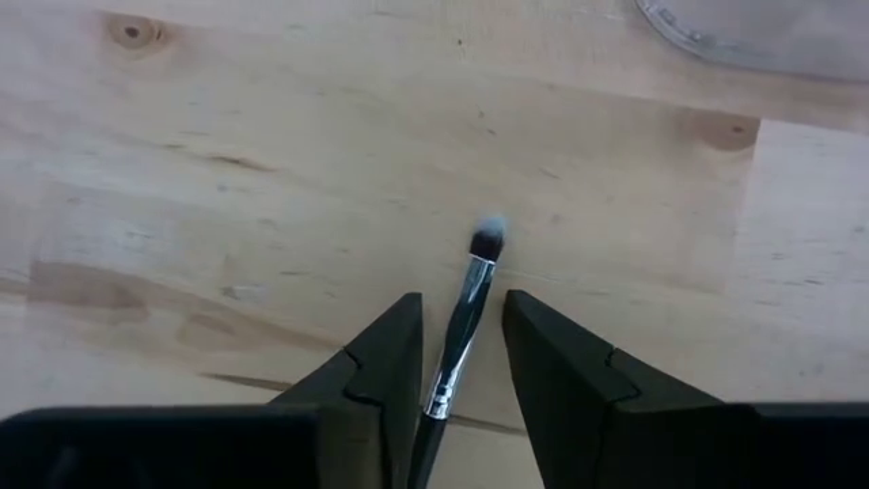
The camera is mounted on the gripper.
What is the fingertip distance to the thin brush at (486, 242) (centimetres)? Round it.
2 cm
